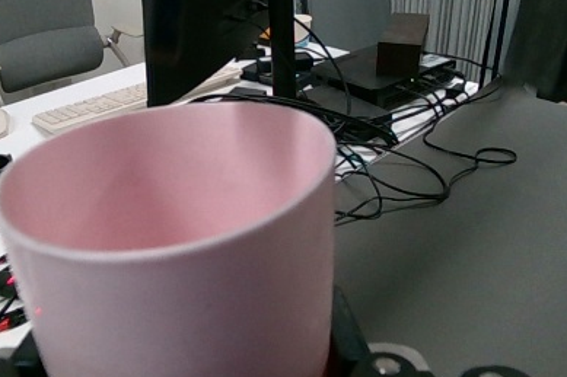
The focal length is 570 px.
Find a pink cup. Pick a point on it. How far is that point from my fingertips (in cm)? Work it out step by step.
Where the fingertips would meet: pixel (204, 335), depth ≈ 16.4 cm
Pink cup: pixel (168, 232), depth ≈ 15.1 cm
Ahead = object depth - fingertip depth = 15.1 - 16.4 = -1.3 cm
Right of the fingertips ≈ -0.9 cm
Down from the fingertips ≈ -3.3 cm
Straight-line distance = sqrt(ahead^2 + right^2 + down^2) = sqrt((-1.3)^2 + (-0.9)^2 + (-3.3)^2) = 3.7 cm
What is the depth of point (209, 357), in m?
0.091
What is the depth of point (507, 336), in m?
0.568
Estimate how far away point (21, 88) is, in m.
2.034
